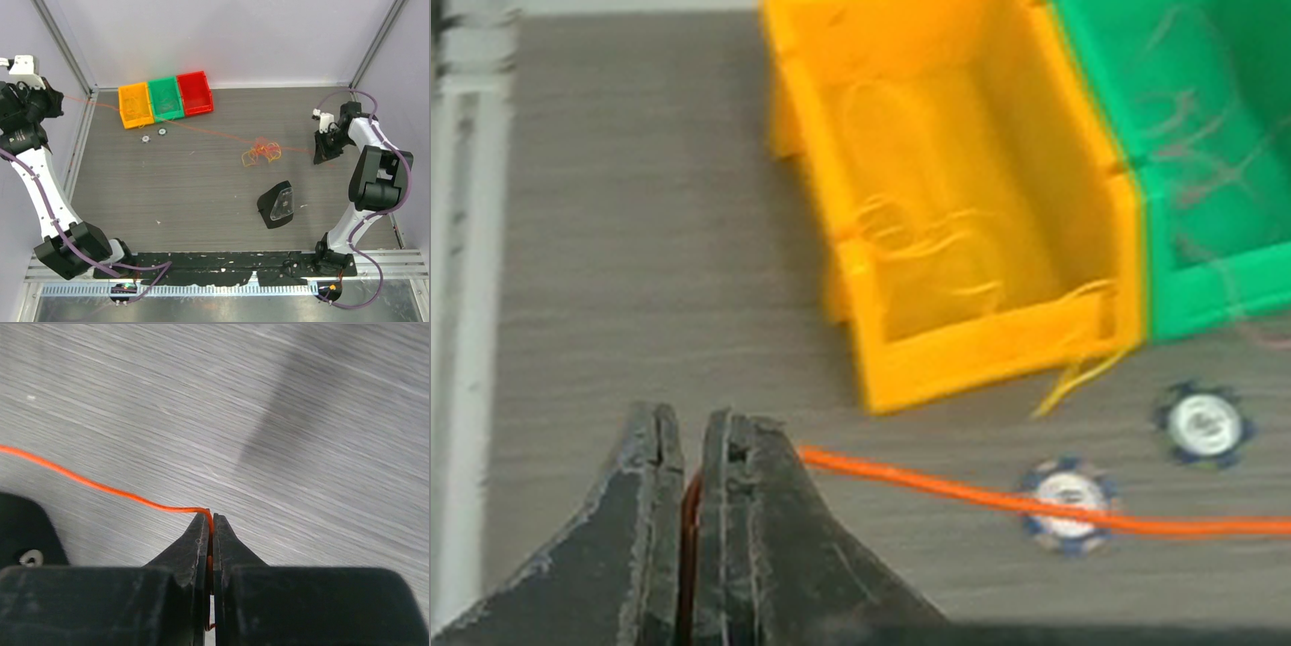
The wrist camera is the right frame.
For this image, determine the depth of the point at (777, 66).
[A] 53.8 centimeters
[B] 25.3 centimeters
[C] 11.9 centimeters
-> A
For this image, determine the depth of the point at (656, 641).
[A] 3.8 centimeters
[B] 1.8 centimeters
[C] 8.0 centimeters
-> C
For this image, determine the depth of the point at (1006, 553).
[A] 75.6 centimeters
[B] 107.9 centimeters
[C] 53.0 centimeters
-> C
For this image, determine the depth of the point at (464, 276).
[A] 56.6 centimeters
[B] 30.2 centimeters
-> A
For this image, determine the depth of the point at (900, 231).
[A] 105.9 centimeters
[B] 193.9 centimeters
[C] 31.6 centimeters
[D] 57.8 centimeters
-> D
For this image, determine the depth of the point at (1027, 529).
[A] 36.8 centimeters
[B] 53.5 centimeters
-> B
